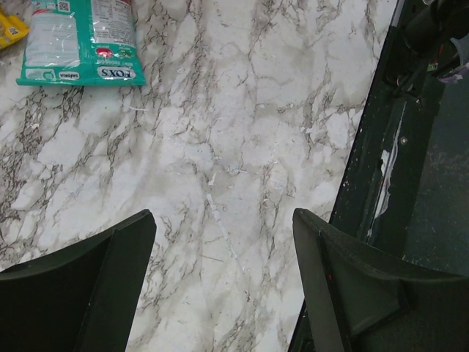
Query: Tell me the sideways distance I'd have to cover to line up with the packet at pixel column 80, row 44.
Options: left 175 mm | right 175 mm
Result: left 175 mm
Query: What is the fingertip distance to the large yellow bag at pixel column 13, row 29?
Options: 356 mm | 711 mm
Result: 356 mm
Query: Estimate the camera's range to the packet at pixel column 80, row 44.
Options: 238 mm | 473 mm | 335 mm | 169 mm
Result: 335 mm
